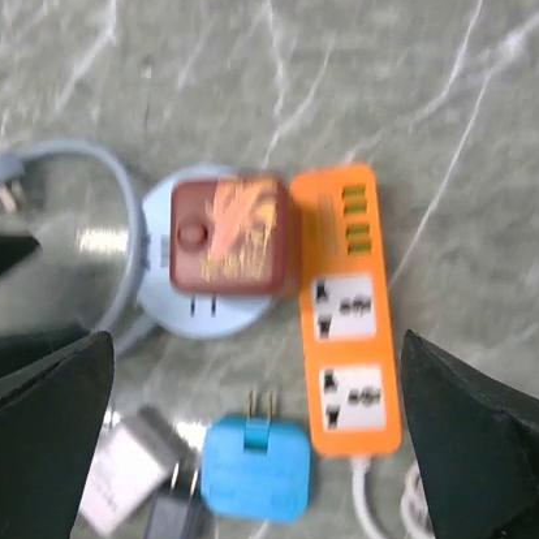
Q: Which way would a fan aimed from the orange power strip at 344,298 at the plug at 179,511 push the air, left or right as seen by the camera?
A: left
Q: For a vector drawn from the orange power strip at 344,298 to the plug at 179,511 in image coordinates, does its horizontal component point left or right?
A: left
